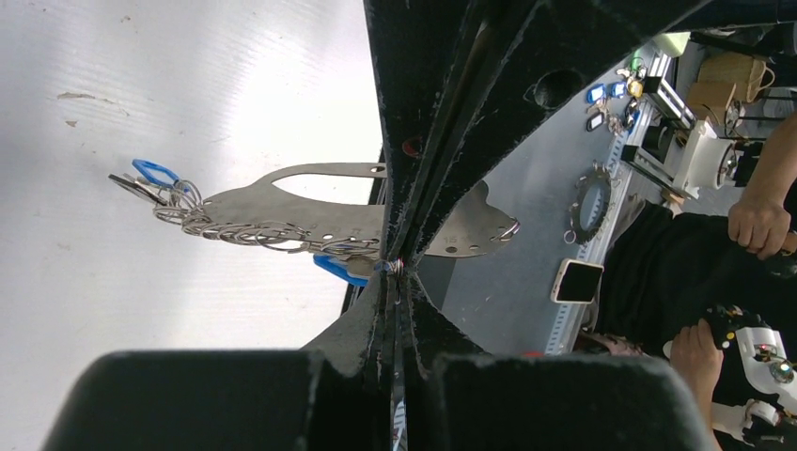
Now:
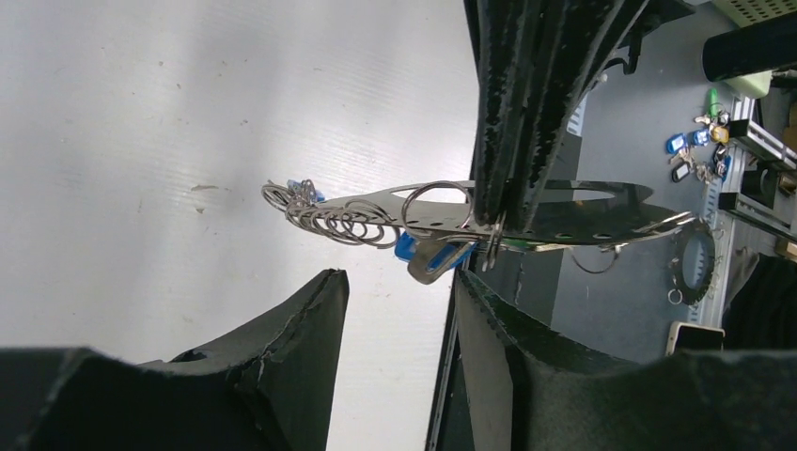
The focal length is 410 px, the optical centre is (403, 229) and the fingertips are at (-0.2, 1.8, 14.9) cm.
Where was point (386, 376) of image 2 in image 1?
[293, 304]
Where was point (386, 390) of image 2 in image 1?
[292, 317]
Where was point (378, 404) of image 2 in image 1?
[283, 330]
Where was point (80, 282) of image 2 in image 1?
out of view
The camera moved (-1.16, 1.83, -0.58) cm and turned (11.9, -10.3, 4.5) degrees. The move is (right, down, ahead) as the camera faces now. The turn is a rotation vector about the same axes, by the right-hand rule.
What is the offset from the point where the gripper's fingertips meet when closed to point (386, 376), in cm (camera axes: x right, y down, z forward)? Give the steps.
In image 1: (293, 304)
Lens distortion: small
Corrected for the turn = (293, 304) rotated by (-11.9, 10.3, -4.5) degrees = (375, 399)
Parallax in y = 399 - 376 = 23 px
Pixels from centre = 399 - 229 = 170 px
Depth = (focal length * move down - pixels from centre * move ahead) / parallax = (410 * 1.83 - 170 * (-0.58)) / 23 = (750.3 - (-98.6)) / 23 = 848.9 / 23 = 36.9 cm
Right of the camera = (x - centre x) * depth / focal length = (386 - 403) * 36.9 / 410 = -1.5 cm
Down from the camera = (y - centre y) * depth / focal length = (376 - 229) * 36.9 / 410 = 13.2 cm
From the fingertips = (right, down, depth) - fingertips = (-1.5, 13.2, 36.9) - (-0.2, 1.8, 14.9) = (-1.3, 11.4, 22.0) cm
Would the fingertips close on that exact spot? no
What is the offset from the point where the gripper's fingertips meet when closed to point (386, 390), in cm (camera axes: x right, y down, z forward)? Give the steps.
In image 1: (292, 317)
Lens distortion: small
Corrected for the turn = (292, 317) rotated by (-11.9, 10.3, -4.5) degrees = (374, 413)
Parallax in y = 413 - 390 = 23 px
Pixels from centre = 413 - 229 = 184 px
Depth = (focal length * move down - pixels from centre * move ahead) / parallax = (410 * 1.83 - 184 * (-0.58)) / 23 = (750.3 - (-106.72)) / 23 = 857.02 / 23 = 37.3 cm
Right of the camera ≈ -1.6 cm
Down from the camera ≈ 14.8 cm
From the fingertips = (right, down, depth) - fingertips = (-1.6, 14.8, 37.3) - (-0.2, 1.8, 14.9) = (-1.4, 13.0, 22.4) cm
Would the fingertips close on that exact spot? no
